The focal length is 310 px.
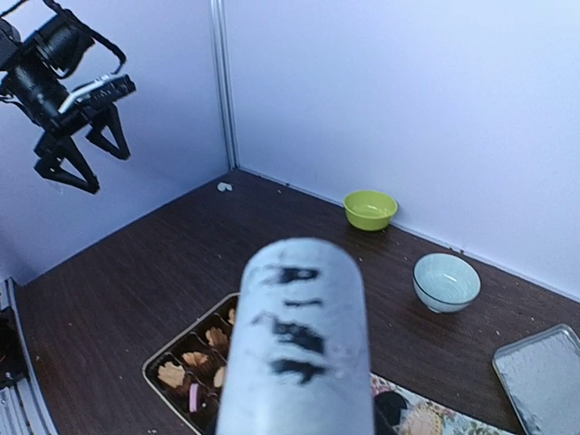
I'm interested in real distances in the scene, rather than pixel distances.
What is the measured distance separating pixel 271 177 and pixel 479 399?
2.391ft

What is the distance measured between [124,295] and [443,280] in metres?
0.56

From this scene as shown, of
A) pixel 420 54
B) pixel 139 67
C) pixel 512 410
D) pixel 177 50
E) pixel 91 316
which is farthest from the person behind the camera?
pixel 177 50

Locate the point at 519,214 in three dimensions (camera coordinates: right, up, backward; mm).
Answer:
(419, 2, -468)

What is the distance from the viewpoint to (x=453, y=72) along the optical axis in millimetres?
448

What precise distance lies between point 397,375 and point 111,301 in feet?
1.58

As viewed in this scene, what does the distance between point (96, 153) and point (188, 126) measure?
26.5 centimetres

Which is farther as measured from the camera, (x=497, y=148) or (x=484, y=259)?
(x=484, y=259)

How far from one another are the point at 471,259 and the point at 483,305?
122mm

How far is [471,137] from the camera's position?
1.568 feet

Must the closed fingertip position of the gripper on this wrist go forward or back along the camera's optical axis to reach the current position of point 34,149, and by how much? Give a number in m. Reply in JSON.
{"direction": "forward", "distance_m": 0.182}

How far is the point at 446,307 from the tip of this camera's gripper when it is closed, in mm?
377

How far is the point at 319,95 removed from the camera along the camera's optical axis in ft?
2.14

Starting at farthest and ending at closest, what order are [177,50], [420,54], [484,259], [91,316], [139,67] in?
[177,50] → [139,67] → [484,259] → [420,54] → [91,316]

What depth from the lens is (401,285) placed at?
1.623 ft

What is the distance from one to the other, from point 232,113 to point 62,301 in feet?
2.19

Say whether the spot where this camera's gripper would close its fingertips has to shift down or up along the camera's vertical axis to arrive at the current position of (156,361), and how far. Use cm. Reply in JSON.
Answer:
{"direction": "down", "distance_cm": 12.7}

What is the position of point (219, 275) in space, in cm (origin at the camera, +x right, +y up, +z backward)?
(-13.3, -10.8, -53.2)

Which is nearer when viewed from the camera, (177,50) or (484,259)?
(484,259)

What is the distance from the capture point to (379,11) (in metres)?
0.48

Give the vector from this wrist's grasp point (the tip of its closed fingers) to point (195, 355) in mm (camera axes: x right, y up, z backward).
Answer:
(-126, -121, -252)

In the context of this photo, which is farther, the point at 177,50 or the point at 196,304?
the point at 177,50

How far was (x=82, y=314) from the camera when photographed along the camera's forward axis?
0.44 m

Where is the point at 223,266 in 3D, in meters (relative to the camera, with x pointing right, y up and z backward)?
(-0.131, -0.095, -0.551)

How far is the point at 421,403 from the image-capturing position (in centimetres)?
30.2

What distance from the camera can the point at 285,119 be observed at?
29.31 inches

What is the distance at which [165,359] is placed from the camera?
1.098 ft
